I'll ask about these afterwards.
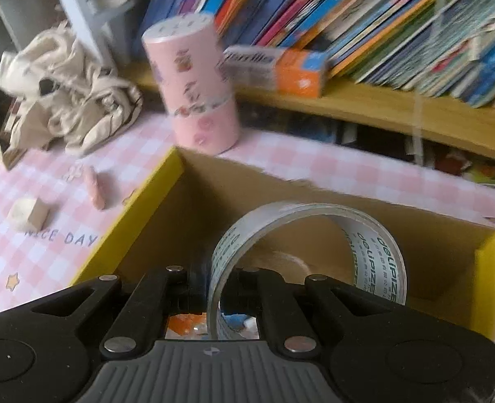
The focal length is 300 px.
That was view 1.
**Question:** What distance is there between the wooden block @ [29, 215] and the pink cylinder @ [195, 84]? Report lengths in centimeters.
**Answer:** 27.3 cm

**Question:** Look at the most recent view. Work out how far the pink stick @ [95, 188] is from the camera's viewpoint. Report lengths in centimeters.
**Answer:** 35.0 cm

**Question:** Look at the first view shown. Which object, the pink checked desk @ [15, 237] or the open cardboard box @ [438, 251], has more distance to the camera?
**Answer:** the pink checked desk

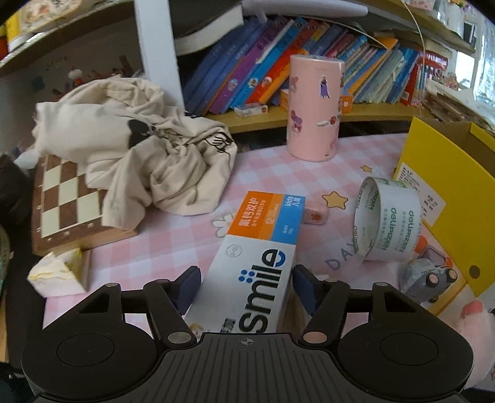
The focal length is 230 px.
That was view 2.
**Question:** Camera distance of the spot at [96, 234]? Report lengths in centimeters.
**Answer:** 22.0 cm

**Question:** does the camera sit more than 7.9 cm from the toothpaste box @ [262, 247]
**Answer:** yep

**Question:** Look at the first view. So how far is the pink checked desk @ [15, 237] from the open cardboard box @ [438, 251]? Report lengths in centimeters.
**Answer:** 49.3 cm

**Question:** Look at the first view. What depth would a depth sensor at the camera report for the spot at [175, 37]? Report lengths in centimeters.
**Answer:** 26.5 cm

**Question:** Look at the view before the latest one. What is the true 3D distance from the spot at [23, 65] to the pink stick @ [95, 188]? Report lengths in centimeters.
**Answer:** 27.7 cm

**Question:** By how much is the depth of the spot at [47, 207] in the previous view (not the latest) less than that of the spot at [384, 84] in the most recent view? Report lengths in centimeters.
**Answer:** 9.6 cm

